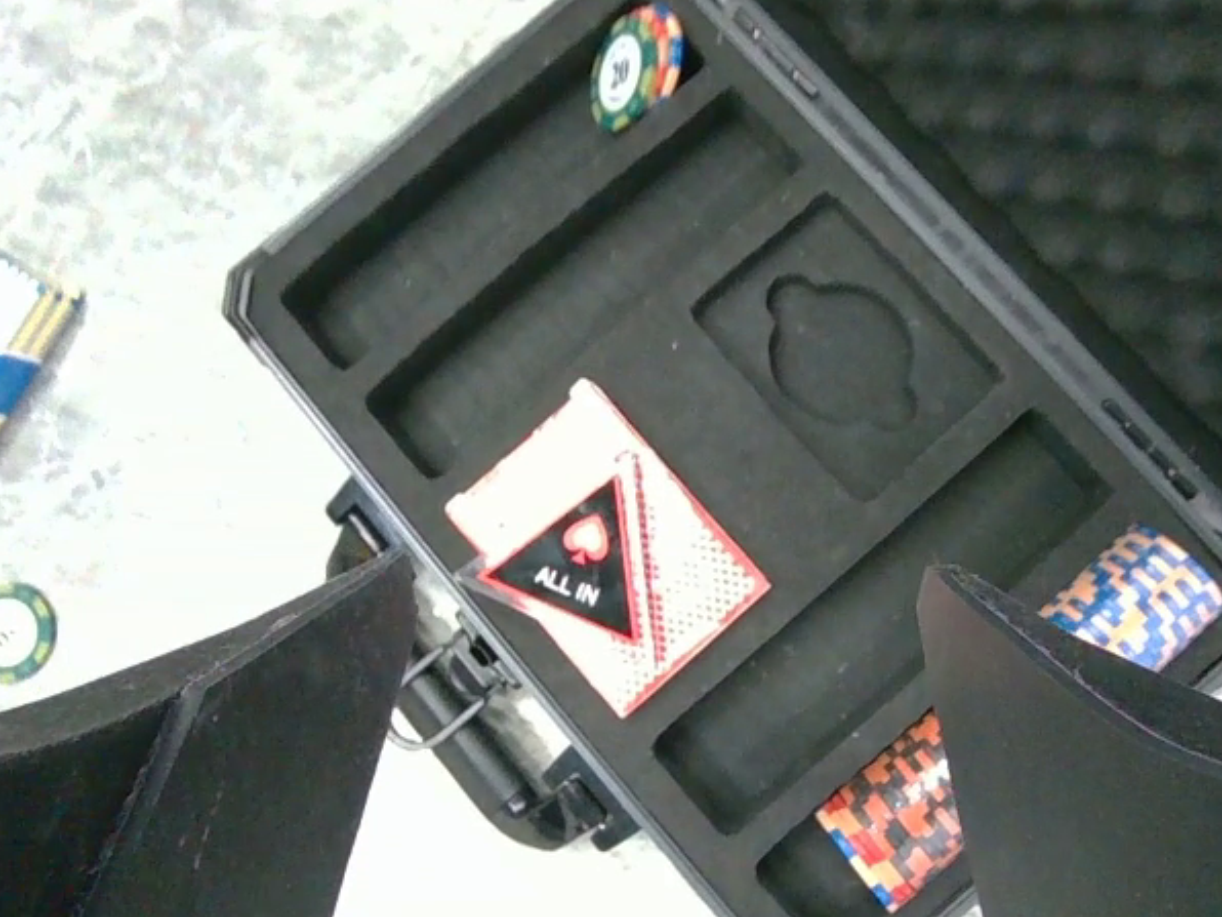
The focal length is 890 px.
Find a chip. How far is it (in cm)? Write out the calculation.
Location: (7, 636)
Opposite edges: (8, 583), (8, 684)
Size in pixels = 684 - 583 = 101 px
Physical size: about 4.1 cm
Depth = focal length * physical size / size in pixels = 890 * 4.1 / 101 = 36.1 cm
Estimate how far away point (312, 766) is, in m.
0.111
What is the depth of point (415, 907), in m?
0.347
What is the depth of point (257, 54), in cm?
38.6
